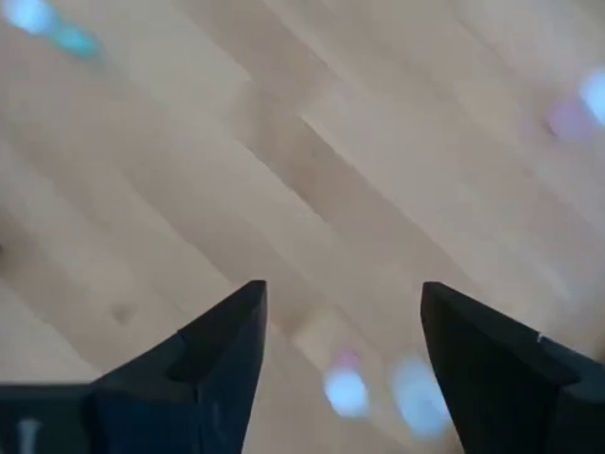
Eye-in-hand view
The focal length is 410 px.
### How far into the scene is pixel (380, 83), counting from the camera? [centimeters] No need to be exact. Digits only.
33

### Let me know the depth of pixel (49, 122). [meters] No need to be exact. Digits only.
0.36

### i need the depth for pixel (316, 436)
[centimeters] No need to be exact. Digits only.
35

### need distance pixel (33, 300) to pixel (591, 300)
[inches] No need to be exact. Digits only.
19

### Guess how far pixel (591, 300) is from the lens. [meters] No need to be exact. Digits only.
0.32

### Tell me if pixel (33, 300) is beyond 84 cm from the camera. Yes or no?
no

